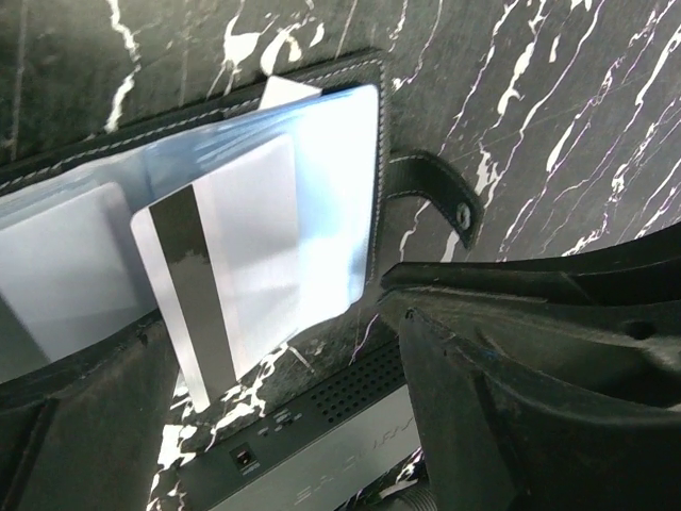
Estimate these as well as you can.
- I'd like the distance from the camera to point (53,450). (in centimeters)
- 6.7 centimeters.
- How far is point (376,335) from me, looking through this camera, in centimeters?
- 24.6 centimeters.
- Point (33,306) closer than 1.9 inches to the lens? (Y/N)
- N.
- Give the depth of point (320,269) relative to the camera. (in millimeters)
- 173 millimeters.
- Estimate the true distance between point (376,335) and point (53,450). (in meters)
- 0.190 meters.
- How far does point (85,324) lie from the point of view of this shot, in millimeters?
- 122 millimeters.
